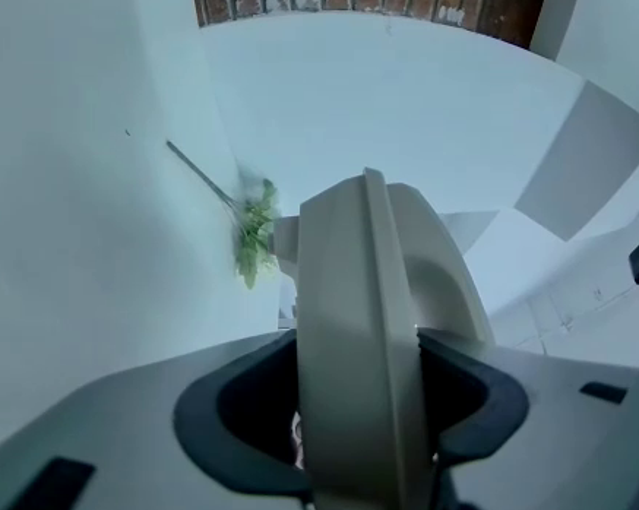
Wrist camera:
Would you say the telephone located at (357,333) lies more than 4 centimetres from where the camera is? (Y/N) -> Y
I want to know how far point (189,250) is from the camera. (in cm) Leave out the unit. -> 24.0
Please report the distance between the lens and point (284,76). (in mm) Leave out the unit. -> 256
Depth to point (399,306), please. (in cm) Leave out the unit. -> 8.7
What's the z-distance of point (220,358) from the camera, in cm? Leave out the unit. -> 7.9
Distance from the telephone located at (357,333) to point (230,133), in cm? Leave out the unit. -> 35.8
